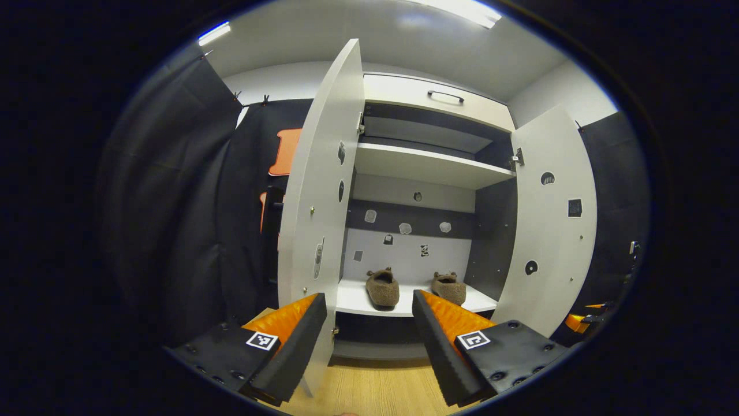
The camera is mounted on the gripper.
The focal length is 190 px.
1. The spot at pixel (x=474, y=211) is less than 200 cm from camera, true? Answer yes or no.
Yes
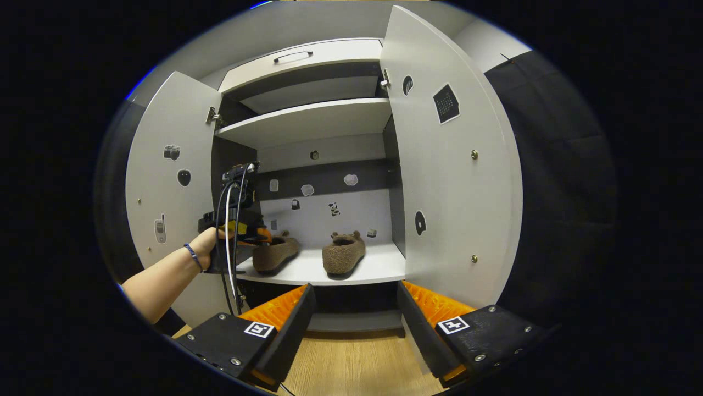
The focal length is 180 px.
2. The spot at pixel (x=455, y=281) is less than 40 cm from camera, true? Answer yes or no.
Yes
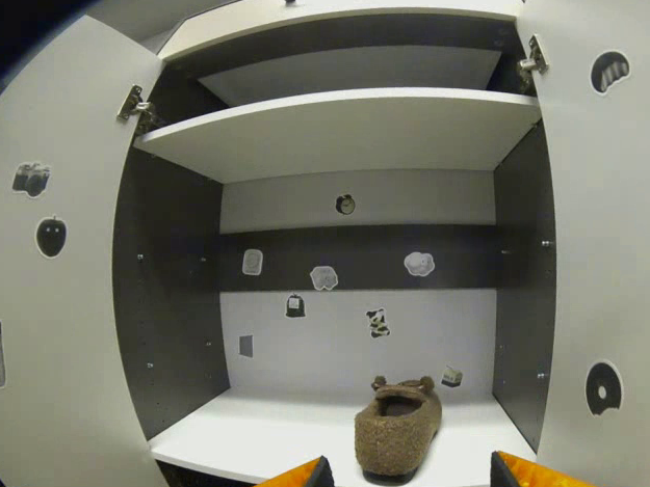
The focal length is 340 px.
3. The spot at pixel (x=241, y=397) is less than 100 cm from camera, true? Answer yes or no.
Yes
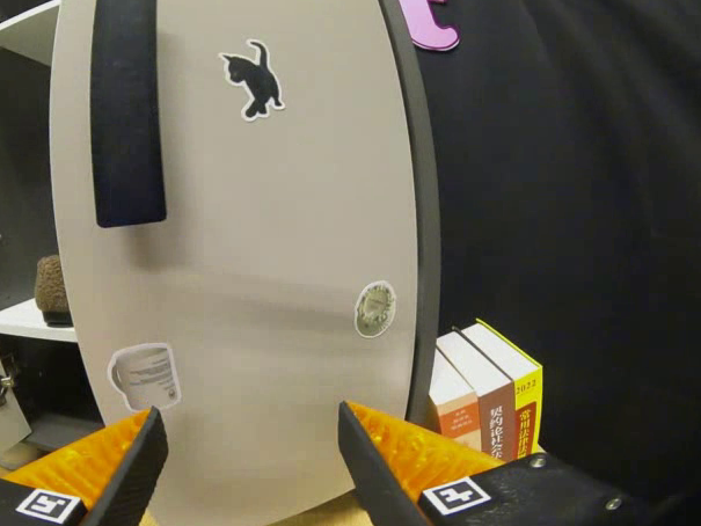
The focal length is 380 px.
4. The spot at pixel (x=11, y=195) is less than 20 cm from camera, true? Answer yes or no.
No
